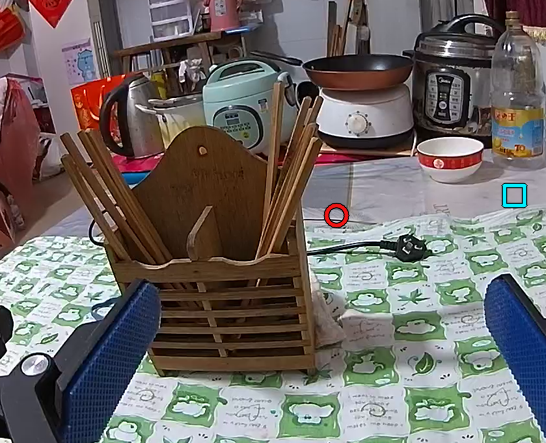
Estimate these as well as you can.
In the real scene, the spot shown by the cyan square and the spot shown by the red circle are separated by 29 centimeters, point to point.
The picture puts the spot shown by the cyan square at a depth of 54 centimeters.
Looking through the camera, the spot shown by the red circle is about 61 centimeters away.
